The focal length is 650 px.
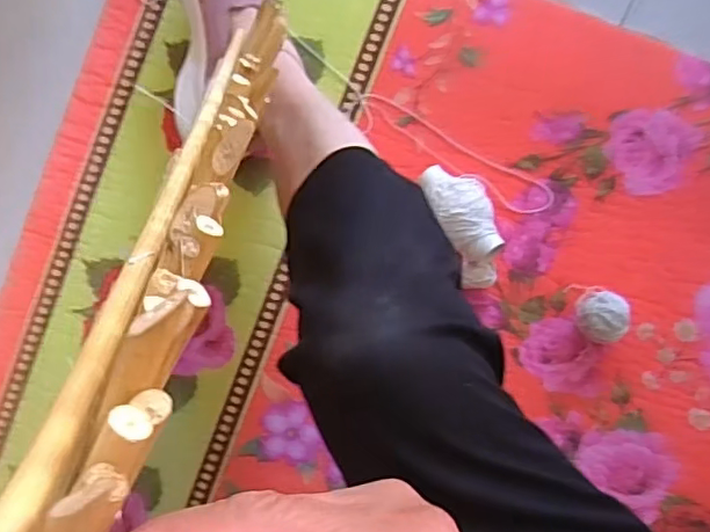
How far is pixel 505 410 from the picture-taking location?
335 mm

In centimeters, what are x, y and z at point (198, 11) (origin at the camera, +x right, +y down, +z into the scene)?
(-14.2, -22.4, 63.8)

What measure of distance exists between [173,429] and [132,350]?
0.561 m

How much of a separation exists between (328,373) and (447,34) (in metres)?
0.488

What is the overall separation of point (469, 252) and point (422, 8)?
0.259 m

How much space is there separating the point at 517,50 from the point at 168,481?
57.6 centimetres

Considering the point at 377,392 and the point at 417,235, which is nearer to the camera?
the point at 377,392

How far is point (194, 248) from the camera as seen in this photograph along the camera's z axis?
8.37 inches

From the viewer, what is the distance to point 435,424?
1.000ft

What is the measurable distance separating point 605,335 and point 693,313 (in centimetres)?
12.4

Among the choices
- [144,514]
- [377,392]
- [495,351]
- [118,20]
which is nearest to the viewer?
[377,392]

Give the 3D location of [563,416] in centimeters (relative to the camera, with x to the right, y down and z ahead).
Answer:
(21.9, 16.1, 67.1)

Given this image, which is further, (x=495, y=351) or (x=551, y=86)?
(x=551, y=86)

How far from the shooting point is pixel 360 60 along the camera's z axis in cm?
71.3

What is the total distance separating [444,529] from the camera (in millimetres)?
159

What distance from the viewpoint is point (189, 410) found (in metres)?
0.673

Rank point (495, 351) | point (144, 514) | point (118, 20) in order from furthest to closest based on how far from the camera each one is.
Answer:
point (118, 20) > point (144, 514) > point (495, 351)

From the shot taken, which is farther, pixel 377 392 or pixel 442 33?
pixel 442 33

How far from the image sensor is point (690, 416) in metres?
0.694

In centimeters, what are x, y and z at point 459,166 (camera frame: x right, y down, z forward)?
(10.7, -9.5, 69.3)

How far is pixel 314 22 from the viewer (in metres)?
0.725

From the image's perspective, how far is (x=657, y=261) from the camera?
2.317 ft

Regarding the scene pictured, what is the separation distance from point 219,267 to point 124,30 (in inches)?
10.50
